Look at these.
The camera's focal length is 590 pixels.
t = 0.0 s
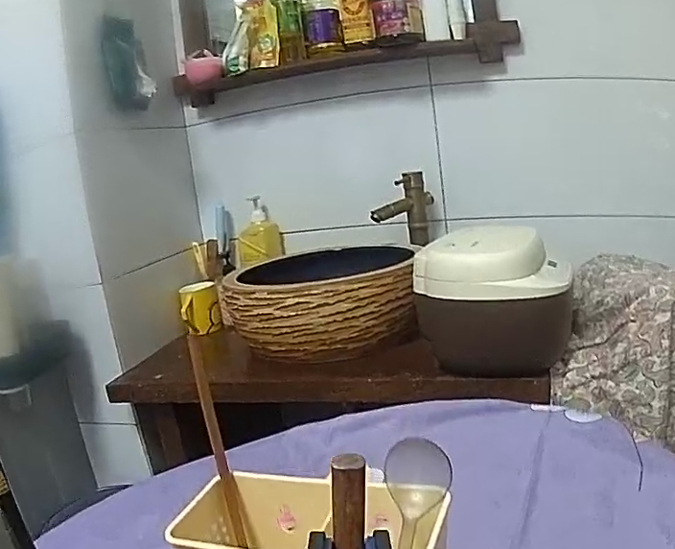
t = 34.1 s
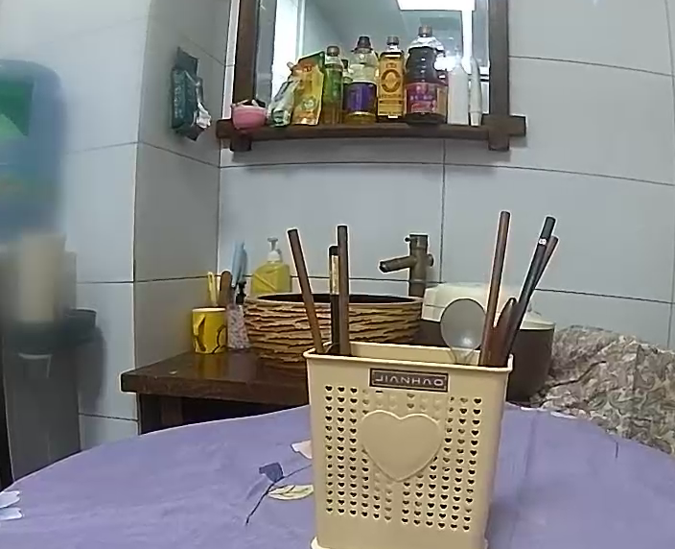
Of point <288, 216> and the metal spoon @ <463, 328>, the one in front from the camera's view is the metal spoon @ <463, 328>.
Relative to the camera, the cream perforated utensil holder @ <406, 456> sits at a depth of 38.5 cm.
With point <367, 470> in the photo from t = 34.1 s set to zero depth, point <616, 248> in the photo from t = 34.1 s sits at 94.5 cm.
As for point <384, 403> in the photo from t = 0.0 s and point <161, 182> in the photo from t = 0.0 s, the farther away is point <161, 182> in the photo from t = 0.0 s.
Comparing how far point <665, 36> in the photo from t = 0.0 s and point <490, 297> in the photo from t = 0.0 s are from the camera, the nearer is point <490, 297> in the photo from t = 0.0 s.
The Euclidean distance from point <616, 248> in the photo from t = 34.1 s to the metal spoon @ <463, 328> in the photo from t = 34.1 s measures 108.8 cm.
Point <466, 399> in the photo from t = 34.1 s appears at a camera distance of 37.3 cm.
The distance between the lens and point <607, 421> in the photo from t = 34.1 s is 88.1 cm.
